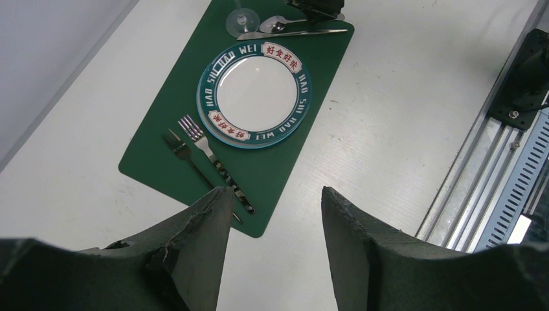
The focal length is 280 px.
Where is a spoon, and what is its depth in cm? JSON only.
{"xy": [273, 25], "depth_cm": 53.4}
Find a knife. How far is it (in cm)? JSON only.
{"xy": [250, 35], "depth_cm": 53.5}
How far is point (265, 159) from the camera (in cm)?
49.8
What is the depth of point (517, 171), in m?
0.47
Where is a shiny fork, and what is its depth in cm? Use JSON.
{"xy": [188, 124], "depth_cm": 51.8}
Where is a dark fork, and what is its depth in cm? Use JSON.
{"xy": [182, 150], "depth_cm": 51.0}
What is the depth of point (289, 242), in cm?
47.4
